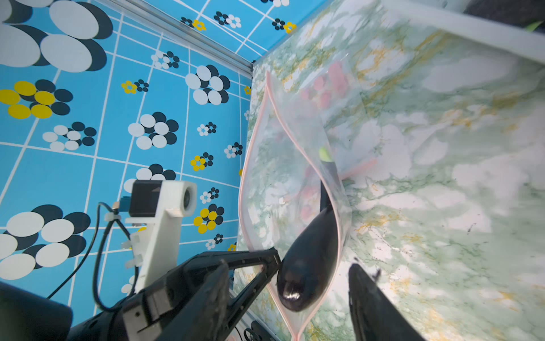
Q1. Distance, please: fingertips to the dark purple eggplant seen at [299, 294]. No need to be exact.
A1. ~0.06 m

